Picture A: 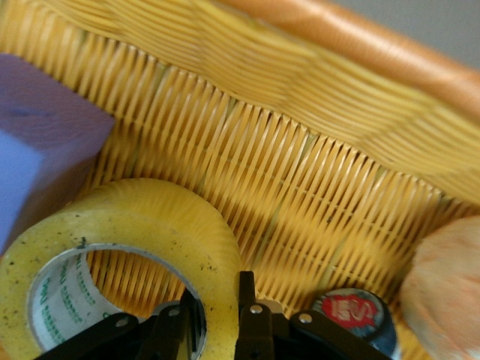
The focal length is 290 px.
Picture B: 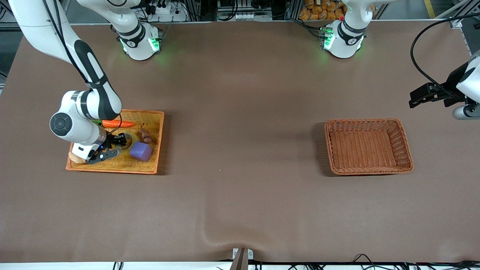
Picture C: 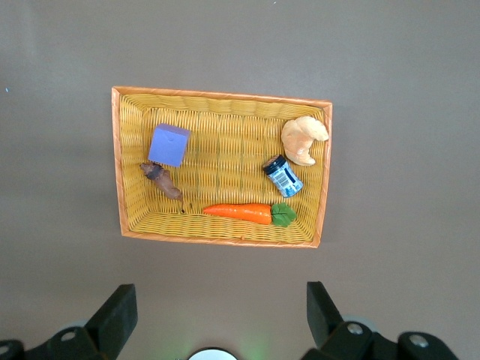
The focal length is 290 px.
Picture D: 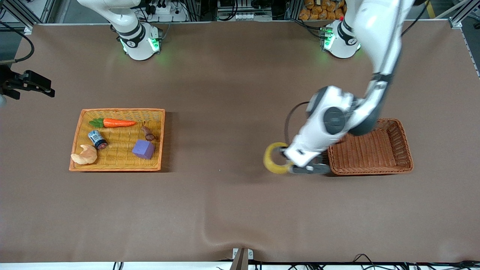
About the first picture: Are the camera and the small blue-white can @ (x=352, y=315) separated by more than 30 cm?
no

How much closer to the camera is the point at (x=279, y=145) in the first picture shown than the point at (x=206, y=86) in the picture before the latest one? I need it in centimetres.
40.7 cm

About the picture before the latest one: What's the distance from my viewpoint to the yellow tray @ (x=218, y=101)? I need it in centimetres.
51.8 cm

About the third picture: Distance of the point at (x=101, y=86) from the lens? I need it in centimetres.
56.6 cm

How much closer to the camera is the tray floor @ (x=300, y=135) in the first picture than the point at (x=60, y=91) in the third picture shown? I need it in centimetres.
40.9 cm

